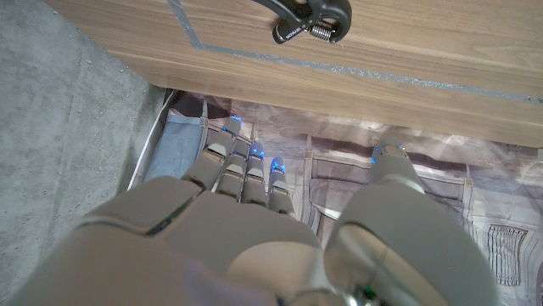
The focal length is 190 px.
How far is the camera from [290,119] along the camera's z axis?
607mm

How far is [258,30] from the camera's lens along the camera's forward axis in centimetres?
28.9

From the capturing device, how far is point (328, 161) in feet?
1.858

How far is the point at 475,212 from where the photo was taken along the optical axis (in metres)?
0.657

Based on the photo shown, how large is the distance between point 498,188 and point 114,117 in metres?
1.228

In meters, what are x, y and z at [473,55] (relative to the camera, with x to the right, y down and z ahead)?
(0.293, -0.141, 0.277)

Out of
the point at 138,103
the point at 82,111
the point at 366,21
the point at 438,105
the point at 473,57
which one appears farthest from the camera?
the point at 138,103

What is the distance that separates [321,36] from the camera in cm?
25.5

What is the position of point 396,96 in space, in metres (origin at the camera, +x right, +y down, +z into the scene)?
(0.280, -0.134, 0.433)

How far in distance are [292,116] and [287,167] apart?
6.02 inches

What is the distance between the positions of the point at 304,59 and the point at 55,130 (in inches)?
18.79

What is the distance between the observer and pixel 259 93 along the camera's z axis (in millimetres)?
531

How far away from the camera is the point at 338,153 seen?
574 millimetres

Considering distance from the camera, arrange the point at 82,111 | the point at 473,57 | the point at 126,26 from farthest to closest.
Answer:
1. the point at 82,111
2. the point at 126,26
3. the point at 473,57

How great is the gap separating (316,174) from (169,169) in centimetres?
43.3

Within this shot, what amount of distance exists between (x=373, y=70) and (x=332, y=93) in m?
0.121

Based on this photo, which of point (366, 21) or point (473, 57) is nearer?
point (366, 21)

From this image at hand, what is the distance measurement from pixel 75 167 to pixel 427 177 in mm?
955

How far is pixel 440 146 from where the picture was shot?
0.640 meters

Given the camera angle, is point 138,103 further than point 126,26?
Yes

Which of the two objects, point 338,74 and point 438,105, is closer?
point 338,74

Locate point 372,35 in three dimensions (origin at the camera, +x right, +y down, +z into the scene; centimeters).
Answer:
(13.7, -16.2, 26.6)

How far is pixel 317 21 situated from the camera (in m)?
0.247
